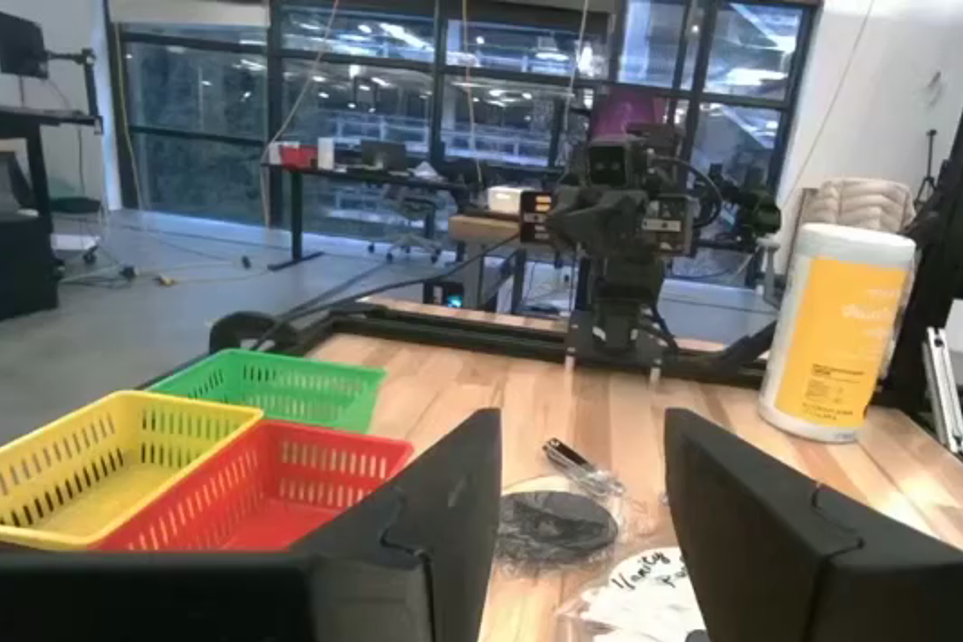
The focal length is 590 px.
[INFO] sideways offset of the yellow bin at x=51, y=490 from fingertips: 0.314 m to the left
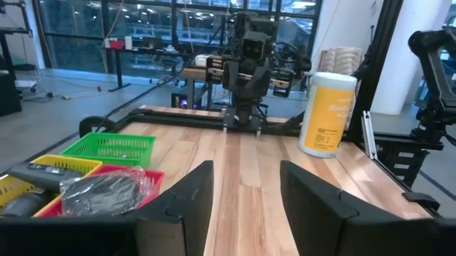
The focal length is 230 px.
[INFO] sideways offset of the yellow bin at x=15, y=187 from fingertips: 0.348 m to the left
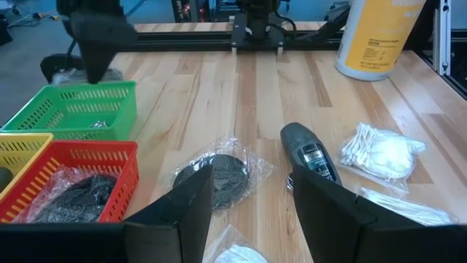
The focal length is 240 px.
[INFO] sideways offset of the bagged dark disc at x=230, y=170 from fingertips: 0.016 m to the left
